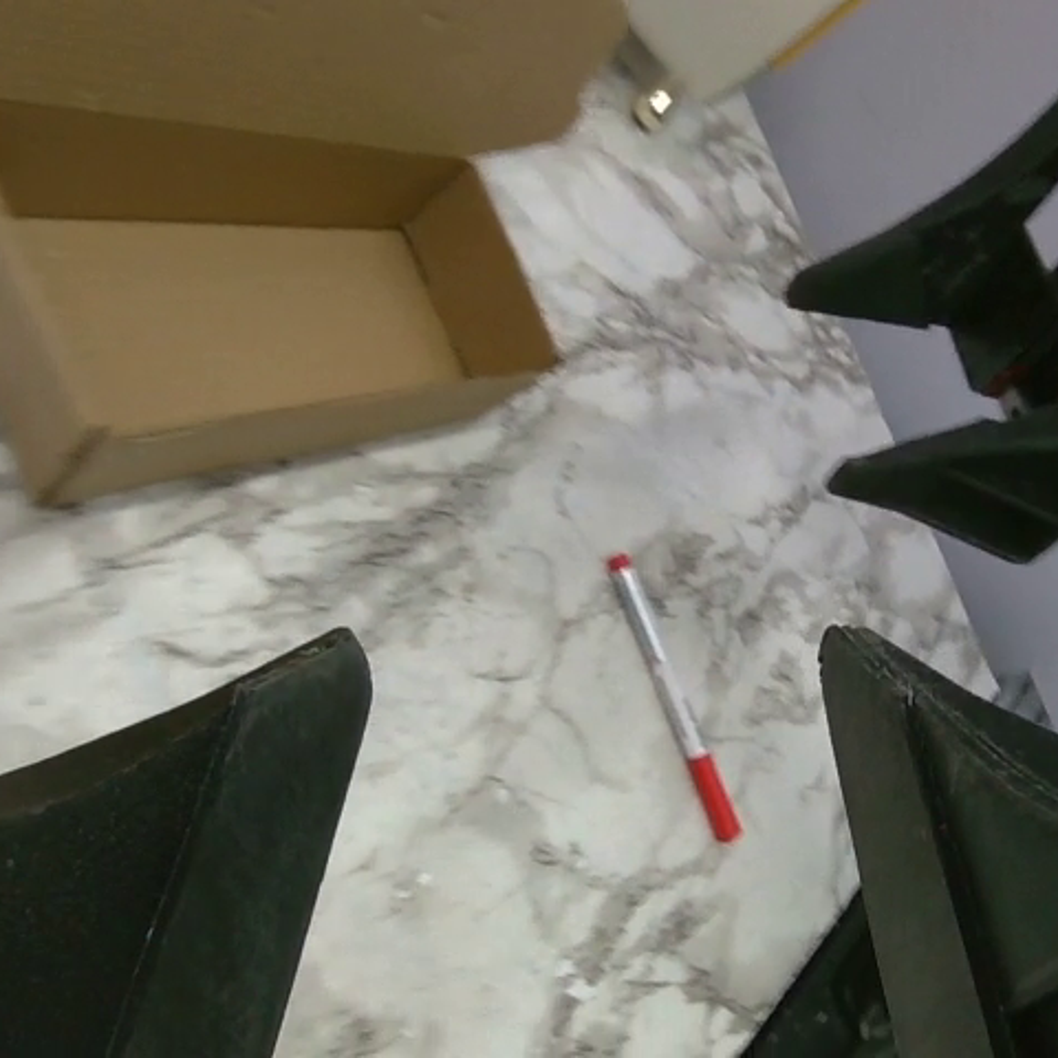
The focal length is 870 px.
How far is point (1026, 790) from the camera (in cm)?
7.9
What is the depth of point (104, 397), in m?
0.26
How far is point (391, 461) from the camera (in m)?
0.33
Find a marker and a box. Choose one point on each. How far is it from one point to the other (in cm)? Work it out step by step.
Marker: at (704, 772), depth ~ 39.7 cm
Box: at (214, 241), depth ~ 30.5 cm
Difference across the image ~ 28.0 cm
Depth difference = 39.7 - 30.5 = 9.2 cm
Total distance = sqrt(difference across the image**2 + depth difference**2) = sqrt(28.0**2 + 9.2**2) = 29.5 cm
